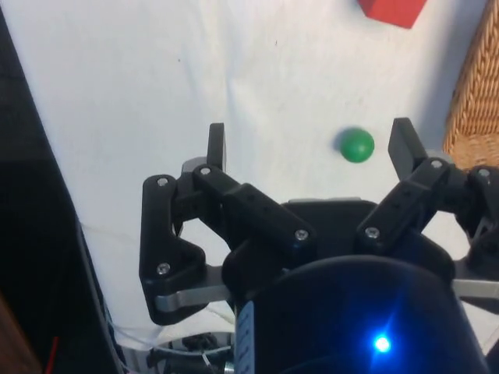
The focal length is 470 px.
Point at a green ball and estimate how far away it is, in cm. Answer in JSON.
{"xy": [356, 145], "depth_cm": 59.4}
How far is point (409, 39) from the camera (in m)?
0.538
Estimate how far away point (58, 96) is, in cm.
57.2
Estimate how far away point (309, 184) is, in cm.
68.5
